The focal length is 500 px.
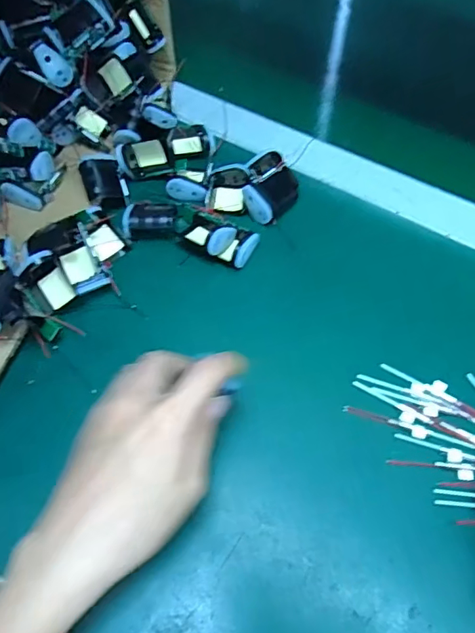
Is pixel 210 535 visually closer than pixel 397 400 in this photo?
Yes

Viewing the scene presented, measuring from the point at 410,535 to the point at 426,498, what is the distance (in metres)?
0.026

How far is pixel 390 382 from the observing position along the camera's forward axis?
0.366 meters

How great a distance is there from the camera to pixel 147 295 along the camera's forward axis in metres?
0.406

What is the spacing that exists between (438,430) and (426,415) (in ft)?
0.041

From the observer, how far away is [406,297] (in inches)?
15.91

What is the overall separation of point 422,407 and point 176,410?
18.9 cm

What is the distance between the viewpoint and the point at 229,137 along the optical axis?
500 mm

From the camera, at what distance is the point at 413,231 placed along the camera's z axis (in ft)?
1.422

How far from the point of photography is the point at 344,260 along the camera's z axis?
0.419m

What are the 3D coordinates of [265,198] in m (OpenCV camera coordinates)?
(0.024, -0.100, 0.427)

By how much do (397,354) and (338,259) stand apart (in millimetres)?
93

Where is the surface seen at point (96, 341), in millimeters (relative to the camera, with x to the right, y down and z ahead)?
(-109, 20, 388)

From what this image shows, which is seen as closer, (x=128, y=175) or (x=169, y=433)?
(x=169, y=433)

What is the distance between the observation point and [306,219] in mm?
436

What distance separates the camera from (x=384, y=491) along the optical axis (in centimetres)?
33.1

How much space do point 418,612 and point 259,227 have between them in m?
0.303

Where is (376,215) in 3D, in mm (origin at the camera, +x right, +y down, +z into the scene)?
(122, -89, 442)

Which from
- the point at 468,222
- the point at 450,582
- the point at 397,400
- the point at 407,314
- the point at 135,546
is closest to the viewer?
the point at 135,546

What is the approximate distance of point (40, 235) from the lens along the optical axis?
38.7cm

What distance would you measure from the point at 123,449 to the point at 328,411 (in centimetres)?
16.4

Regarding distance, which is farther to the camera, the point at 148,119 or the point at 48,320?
the point at 148,119

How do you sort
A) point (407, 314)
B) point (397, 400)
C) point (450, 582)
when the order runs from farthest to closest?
point (407, 314) → point (397, 400) → point (450, 582)
